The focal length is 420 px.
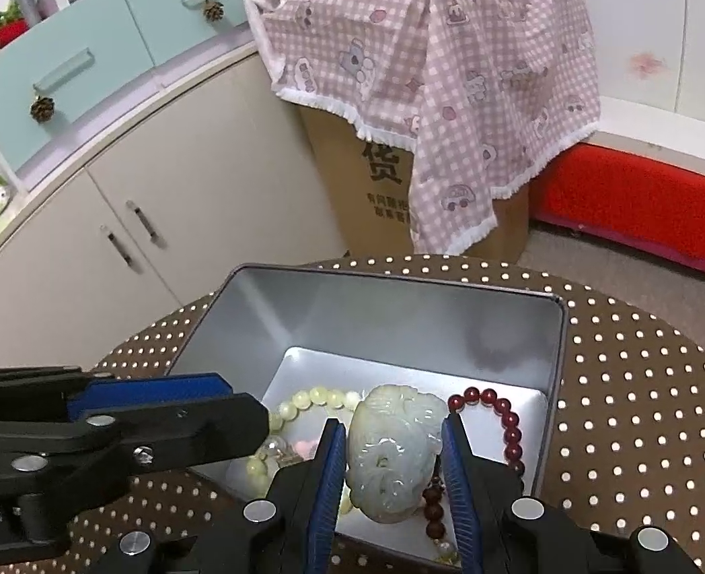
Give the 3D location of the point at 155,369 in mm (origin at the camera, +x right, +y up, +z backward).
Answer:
(-138, -53, -263)

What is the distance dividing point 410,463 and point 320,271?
87 mm

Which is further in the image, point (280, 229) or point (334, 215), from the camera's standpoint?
point (334, 215)

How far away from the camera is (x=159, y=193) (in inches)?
30.46

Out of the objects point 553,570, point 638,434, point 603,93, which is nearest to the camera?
point 553,570

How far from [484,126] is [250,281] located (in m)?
0.663

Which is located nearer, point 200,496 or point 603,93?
point 200,496

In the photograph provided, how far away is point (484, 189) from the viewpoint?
73.4cm

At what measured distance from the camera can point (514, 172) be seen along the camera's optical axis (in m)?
0.830

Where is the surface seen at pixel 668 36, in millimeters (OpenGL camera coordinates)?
(888, 784, -794)

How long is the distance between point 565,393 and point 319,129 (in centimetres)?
92.7

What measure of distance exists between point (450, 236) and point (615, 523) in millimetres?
649

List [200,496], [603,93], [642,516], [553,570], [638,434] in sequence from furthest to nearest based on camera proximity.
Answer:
[603,93] → [200,496] → [638,434] → [642,516] → [553,570]

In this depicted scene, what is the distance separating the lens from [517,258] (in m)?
1.206

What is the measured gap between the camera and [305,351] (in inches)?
9.05

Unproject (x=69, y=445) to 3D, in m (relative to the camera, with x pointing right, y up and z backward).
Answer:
(-0.059, -0.030, -0.067)

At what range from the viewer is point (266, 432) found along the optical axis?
0.115 metres

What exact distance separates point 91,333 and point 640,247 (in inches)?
55.42

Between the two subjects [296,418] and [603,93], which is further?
[603,93]

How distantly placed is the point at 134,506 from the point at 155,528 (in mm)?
22

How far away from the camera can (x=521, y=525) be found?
0.063m

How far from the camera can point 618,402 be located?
15.9 centimetres

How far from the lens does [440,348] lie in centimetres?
17.9
